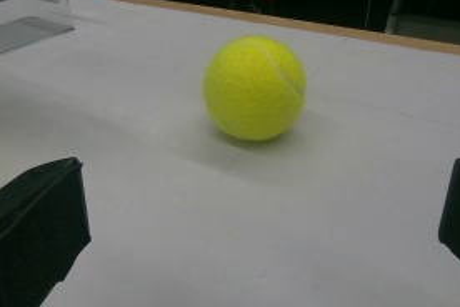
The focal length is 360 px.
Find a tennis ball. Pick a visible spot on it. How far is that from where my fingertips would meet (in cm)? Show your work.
Where the fingertips would meet: at (261, 181), depth ≈ 11.2 cm
Tennis ball: at (254, 79), depth ≈ 20.5 cm
Forward = object depth − fingertip depth = 20.5 − 11.2 = 9.3 cm
Right of the fingertips ≈ 0.3 cm
Down from the fingertips ≈ -5.2 cm
Total distance = √(forward² + right² + down²) = √(9.3² + 0.3² + (-5.2)²) = 10.7 cm
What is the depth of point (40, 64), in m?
0.353
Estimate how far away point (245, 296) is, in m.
0.156
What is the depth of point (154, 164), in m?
0.228
